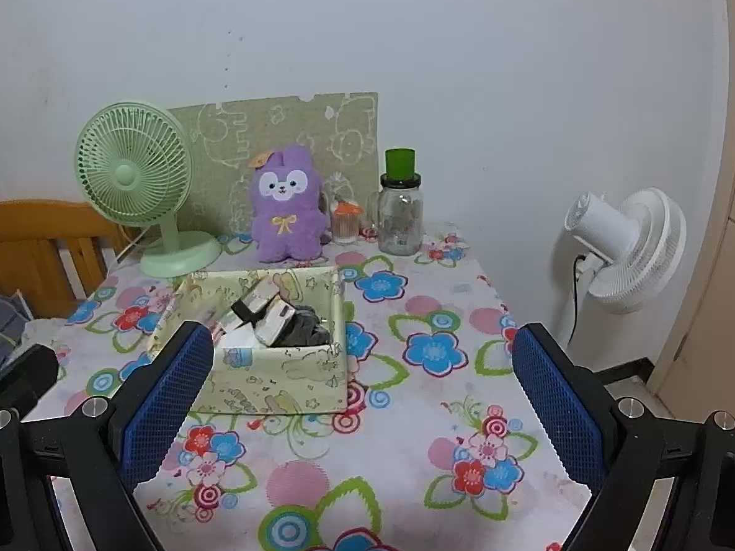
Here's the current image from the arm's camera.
Horizontally in the camera view, the space between the purple plush and the white fan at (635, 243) lies on which side of the white fan, right or left?
Left
With the camera turned upside down around its lens axis, which side of the green-lidded jar would the purple plush be on, right or left?
Right
If the white fan tows the green-lidded jar behind it, which way is the pair heading in the image, right or left?
Right
